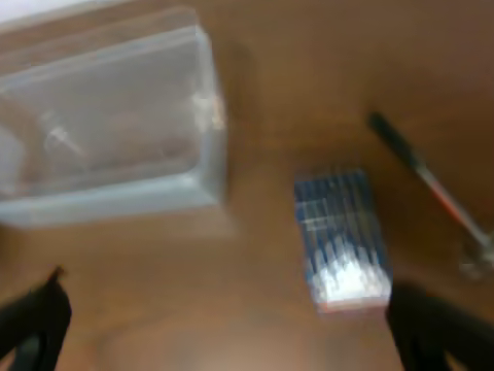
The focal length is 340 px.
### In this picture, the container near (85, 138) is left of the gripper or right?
left

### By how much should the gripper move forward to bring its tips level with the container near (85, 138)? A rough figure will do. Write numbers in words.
fifteen inches

